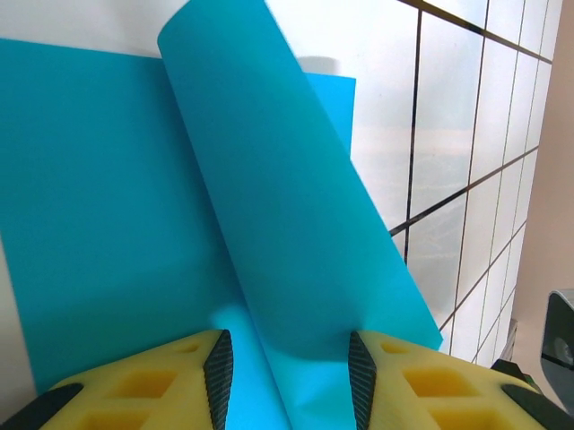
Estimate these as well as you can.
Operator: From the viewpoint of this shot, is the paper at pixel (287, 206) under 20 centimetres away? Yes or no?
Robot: Yes.
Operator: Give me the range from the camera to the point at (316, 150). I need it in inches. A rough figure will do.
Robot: The camera is separated from the point at (316, 150) by 3 inches.
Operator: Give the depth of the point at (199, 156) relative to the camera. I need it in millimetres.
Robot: The point at (199, 156) has a depth from the camera of 77 millimetres.
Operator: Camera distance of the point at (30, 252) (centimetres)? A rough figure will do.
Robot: The point at (30, 252) has a depth from the camera of 6 centimetres.
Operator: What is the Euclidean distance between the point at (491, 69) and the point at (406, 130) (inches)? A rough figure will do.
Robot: In the real scene, the point at (491, 69) and the point at (406, 130) are separated by 5 inches, point to point.
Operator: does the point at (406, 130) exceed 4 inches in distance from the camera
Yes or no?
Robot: Yes.
